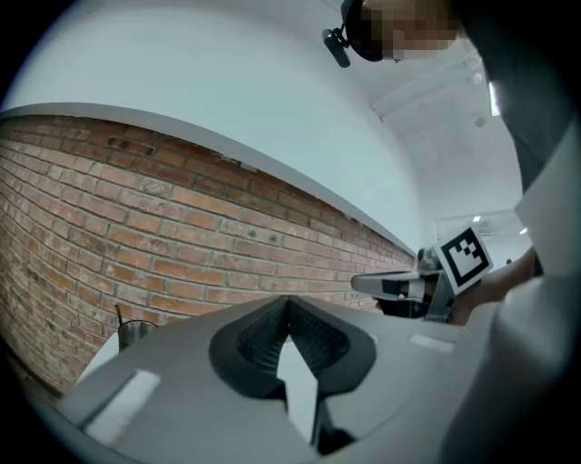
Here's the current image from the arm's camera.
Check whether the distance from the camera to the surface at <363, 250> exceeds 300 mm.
Yep.
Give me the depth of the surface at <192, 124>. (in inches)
10.6 in.
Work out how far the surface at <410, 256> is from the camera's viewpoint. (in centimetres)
164.8 cm.
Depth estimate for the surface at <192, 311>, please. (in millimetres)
349 mm.
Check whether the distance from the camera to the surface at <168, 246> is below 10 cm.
Nope.
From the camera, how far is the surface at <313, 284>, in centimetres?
61.2 cm.
